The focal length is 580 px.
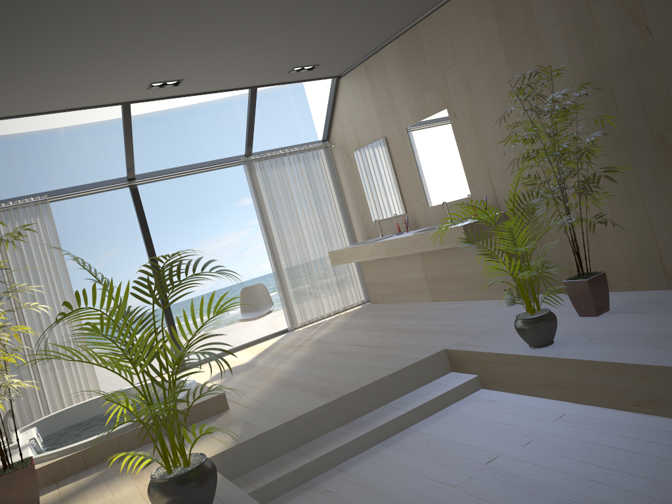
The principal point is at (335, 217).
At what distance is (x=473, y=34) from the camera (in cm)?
504

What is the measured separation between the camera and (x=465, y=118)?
5.34 metres

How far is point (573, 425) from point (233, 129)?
15.2 m

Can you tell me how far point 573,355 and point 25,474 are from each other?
3.06 meters

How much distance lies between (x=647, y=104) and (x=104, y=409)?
4969mm

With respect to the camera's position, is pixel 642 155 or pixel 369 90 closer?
pixel 642 155

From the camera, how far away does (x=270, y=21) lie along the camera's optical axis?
4.60 m

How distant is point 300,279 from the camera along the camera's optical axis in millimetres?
6862

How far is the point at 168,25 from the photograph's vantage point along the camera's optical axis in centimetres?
414

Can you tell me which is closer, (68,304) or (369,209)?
(68,304)

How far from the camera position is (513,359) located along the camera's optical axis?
142 inches

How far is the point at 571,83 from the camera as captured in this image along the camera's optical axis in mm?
4360

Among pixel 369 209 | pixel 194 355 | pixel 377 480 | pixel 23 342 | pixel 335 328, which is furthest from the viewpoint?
pixel 194 355

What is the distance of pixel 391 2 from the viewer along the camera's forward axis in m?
4.93

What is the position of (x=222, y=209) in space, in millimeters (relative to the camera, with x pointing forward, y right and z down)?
(16823, -3278, -235)

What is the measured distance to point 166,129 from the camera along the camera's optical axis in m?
16.6

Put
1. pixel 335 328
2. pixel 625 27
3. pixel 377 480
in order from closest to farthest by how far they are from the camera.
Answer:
1. pixel 377 480
2. pixel 625 27
3. pixel 335 328

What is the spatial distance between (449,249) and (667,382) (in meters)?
3.03

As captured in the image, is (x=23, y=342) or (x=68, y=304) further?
(x=23, y=342)

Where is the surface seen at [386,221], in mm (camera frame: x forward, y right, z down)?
(6759, 592, 50)

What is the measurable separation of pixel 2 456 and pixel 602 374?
3240mm

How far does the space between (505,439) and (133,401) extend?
1.91 meters

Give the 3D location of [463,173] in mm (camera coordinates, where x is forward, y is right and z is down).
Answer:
(5533, 1216, -415)
